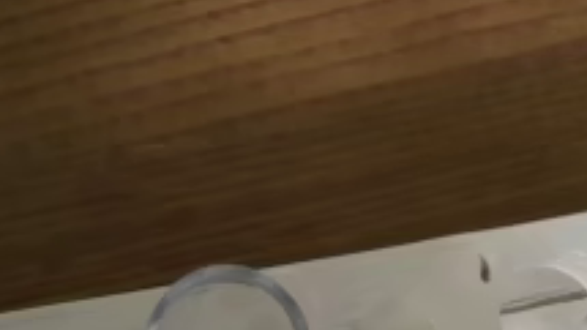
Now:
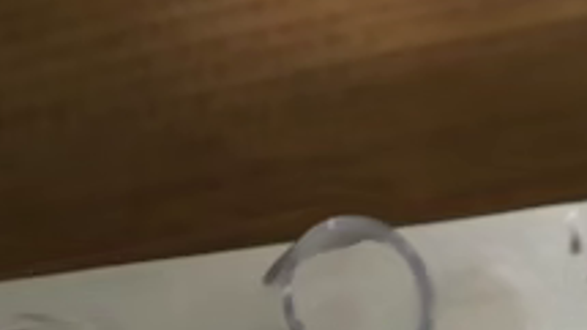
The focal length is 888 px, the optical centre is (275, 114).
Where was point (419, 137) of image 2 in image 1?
[339, 184]
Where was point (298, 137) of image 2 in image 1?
[216, 187]
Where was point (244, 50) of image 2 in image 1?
[161, 99]
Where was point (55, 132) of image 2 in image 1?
out of view
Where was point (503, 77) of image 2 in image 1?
[426, 120]
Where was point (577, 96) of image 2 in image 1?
[501, 138]
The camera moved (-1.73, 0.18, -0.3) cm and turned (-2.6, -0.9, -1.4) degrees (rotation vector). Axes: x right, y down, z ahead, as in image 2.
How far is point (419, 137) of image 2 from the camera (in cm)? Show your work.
In image 1: (339, 184)
Lens distortion: small
Without the rotation = (339, 184) rotated by (2.6, 0.9, 1.4) degrees = (352, 145)
Disparity in x = 352 - 419 = -67 px
Pixels from centre = 352 - 275 = 77 px
Depth = (focal length · move right - pixels from centre · move ahead) / disparity = (888 · (-1.73) - 77 · (-0.3)) / (-67) = (-1536.24 - (-23.1)) / (-67) = -1513.14 / (-67) = 22.6 cm
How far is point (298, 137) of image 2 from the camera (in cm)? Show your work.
In image 1: (216, 187)
Lens distortion: small
Without the rotation = (216, 187) rotated by (2.6, 0.9, 1.4) degrees = (229, 145)
Disparity in x = 229 - 298 = -69 px
Pixels from centre = 229 - 275 = -46 px
Depth = (focal length · move right - pixels from centre · move ahead) / disparity = (888 · (-1.73) - (-46) · (-0.3)) / (-69) = (-1536.24 - 13.8) / (-69) = -1550.04 / (-69) = 22.5 cm
